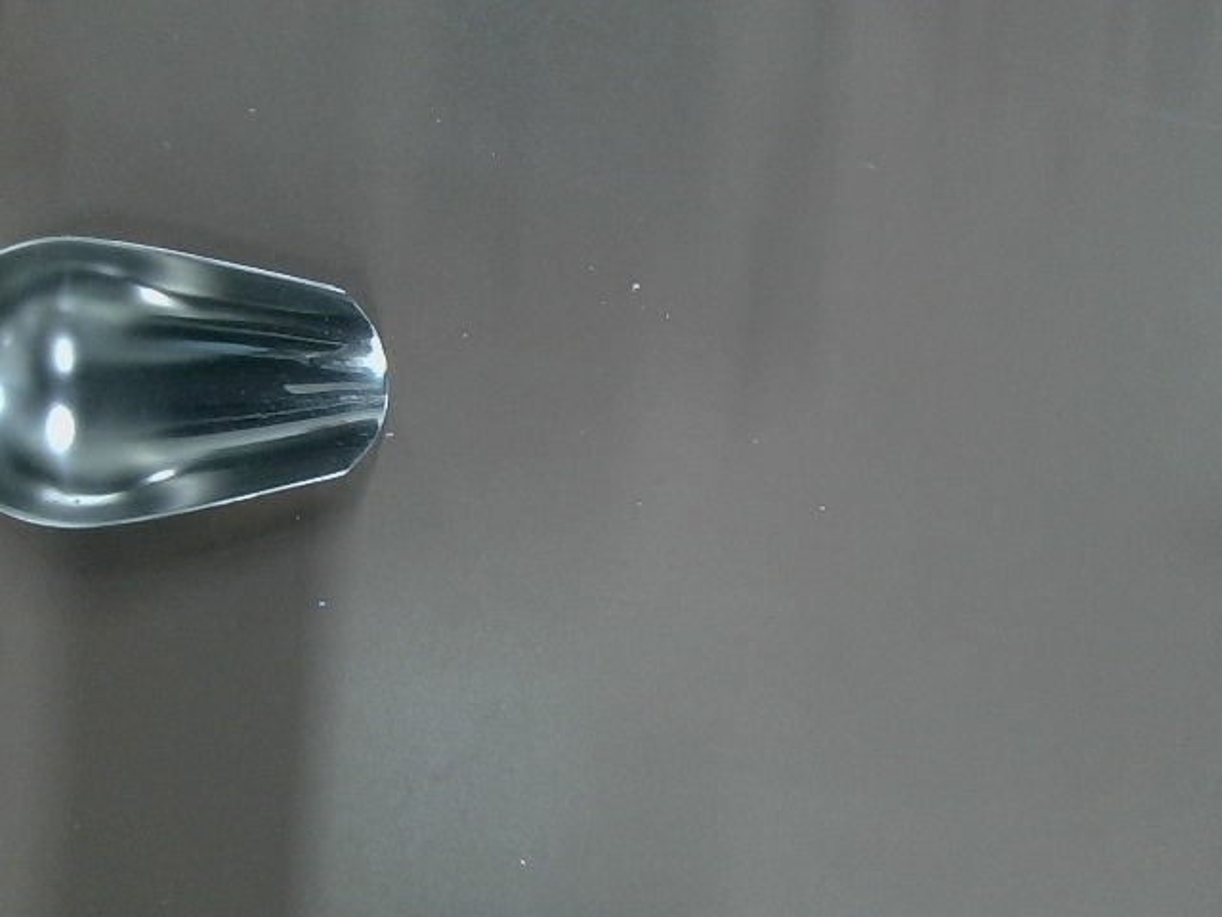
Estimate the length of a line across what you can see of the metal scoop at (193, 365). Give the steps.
True size ~ 9.1 cm
Endpoints: (193, 256), (193, 509)
Apparent size = 509 - 256 = 253 px
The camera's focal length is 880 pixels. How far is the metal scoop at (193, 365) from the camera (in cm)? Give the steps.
Distance = focal length * true size / apparent size = 880 * 9.1 / 253 = 31.7 cm
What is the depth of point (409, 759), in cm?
35.8
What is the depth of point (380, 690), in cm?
35.5
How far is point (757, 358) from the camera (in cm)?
36.6
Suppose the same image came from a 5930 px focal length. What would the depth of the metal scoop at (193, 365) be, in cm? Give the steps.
Distance = focal length * true size / apparent size = 5930 * 9.1 / 253 = 213.3 cm
